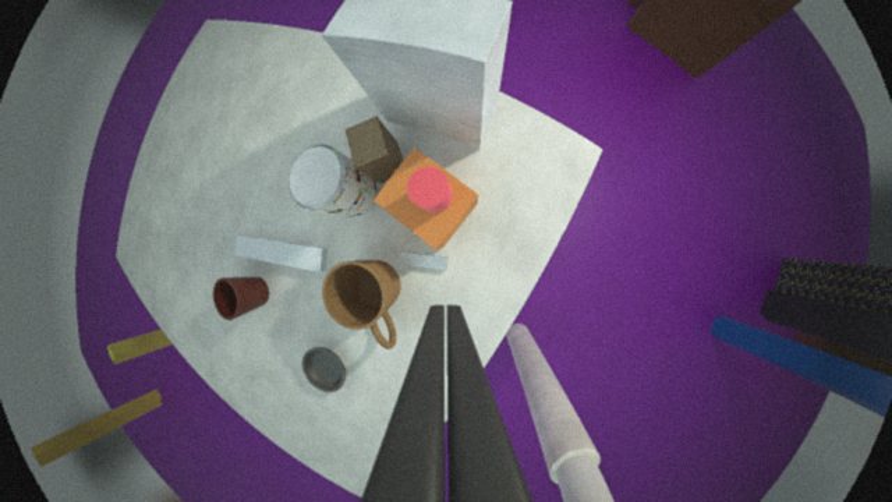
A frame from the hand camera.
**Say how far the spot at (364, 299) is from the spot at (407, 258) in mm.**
87

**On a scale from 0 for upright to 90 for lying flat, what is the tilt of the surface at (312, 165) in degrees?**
90

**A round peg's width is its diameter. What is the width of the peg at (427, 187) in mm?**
37

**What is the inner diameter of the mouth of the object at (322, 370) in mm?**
67

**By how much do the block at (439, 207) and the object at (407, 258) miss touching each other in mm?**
11

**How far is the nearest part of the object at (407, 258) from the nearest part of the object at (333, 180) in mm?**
76

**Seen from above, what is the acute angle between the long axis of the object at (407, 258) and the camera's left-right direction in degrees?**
6

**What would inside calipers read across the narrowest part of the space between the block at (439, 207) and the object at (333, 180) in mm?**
28

